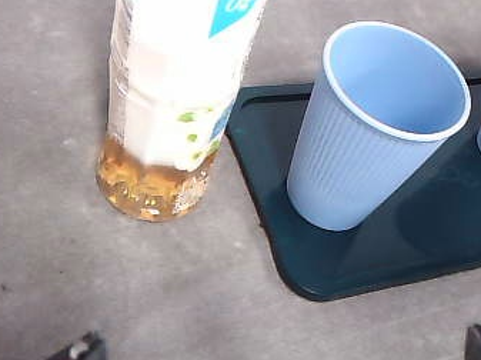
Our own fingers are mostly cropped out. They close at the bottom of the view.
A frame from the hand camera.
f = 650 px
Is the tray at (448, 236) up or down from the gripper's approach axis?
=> Shift down.
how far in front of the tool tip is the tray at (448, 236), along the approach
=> About 28.4cm along the axis.
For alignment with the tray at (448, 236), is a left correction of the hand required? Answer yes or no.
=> No
